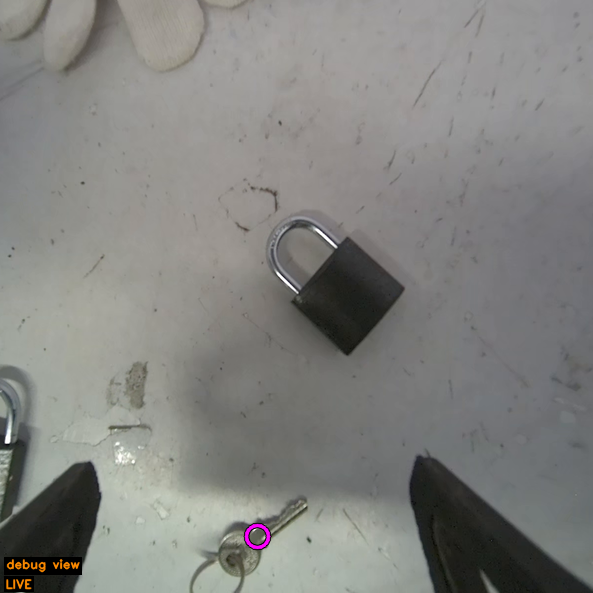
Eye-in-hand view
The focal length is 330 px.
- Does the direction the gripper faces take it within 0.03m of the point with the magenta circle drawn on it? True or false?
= false
